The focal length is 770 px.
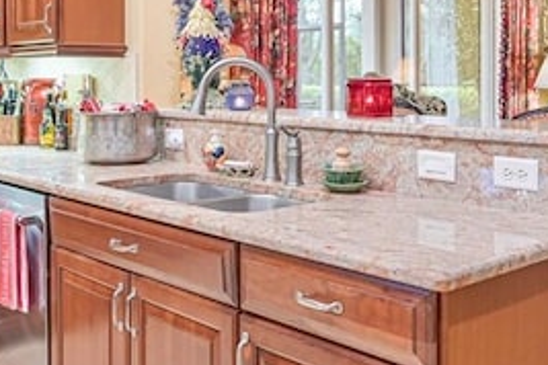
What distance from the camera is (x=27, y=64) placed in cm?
413

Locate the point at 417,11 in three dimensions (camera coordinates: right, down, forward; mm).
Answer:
(1233, -1475, 6462)

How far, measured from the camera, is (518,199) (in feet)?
6.87

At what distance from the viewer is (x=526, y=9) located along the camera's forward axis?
22.9ft

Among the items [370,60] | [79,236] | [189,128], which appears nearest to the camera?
[79,236]

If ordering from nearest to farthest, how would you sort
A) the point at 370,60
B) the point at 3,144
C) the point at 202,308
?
1. the point at 202,308
2. the point at 3,144
3. the point at 370,60

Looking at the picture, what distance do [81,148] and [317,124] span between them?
118 centimetres

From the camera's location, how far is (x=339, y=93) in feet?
19.0

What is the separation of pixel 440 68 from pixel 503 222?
519cm

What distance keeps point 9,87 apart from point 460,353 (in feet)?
10.2

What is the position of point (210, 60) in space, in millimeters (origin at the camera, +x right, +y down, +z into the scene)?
(-286, -551, 3395)

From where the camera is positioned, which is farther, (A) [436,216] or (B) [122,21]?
(B) [122,21]

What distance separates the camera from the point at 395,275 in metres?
1.57

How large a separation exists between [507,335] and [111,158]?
1854mm

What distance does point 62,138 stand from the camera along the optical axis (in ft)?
12.1

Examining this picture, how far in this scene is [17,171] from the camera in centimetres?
290

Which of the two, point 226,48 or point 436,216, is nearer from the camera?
point 436,216

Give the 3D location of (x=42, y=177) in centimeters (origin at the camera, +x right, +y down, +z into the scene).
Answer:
(-83, -2, 275)

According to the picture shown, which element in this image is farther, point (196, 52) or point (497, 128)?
point (196, 52)

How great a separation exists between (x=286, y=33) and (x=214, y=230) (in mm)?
3162

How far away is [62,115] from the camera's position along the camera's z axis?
3.68 metres

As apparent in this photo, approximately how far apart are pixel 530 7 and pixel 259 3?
336 centimetres

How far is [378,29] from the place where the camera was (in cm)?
635
